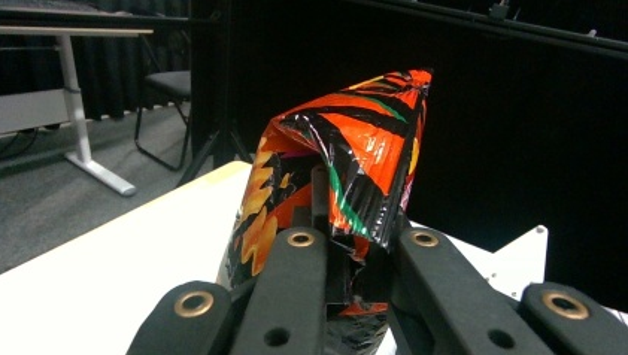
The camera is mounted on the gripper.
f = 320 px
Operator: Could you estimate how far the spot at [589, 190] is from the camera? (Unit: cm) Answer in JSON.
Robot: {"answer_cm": 103.7}
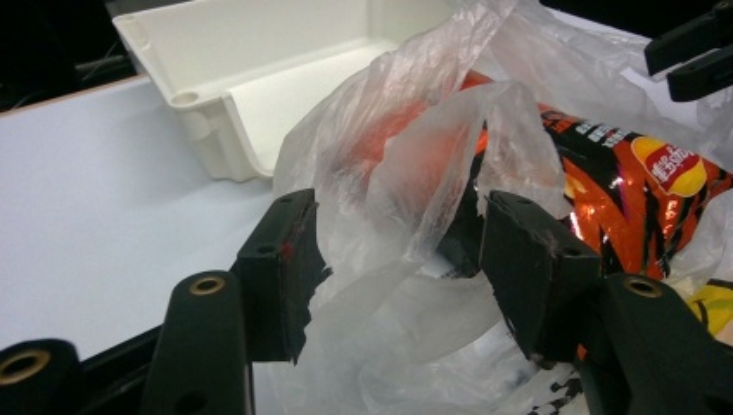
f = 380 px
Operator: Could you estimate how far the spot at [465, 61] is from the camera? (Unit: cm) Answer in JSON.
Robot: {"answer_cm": 21.1}
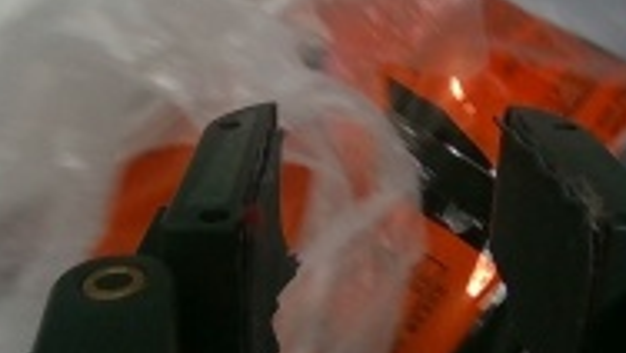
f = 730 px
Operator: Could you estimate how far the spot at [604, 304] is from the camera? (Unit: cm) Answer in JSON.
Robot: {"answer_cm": 7.6}
